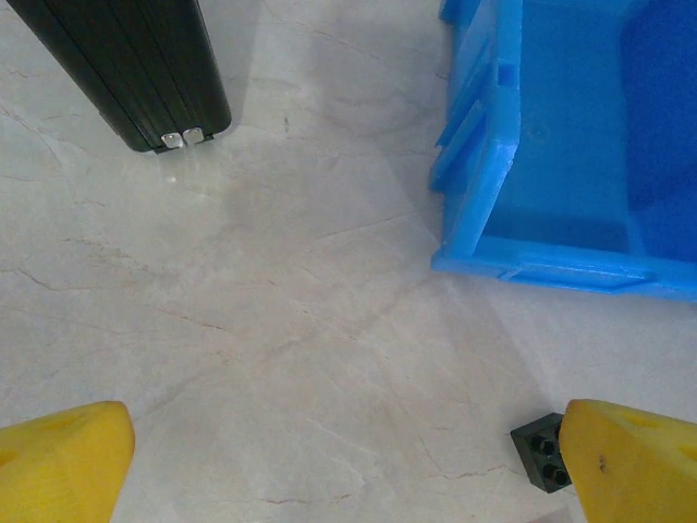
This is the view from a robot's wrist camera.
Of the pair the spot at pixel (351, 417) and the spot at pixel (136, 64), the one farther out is the spot at pixel (351, 417).
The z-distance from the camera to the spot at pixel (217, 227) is two hundred sixty-seven millimetres.
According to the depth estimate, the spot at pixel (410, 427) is two hundred forty-nine millimetres from the camera.
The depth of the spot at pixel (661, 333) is two hundred seventy-three millimetres.
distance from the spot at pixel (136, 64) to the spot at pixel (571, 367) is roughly two hundred ninety millimetres
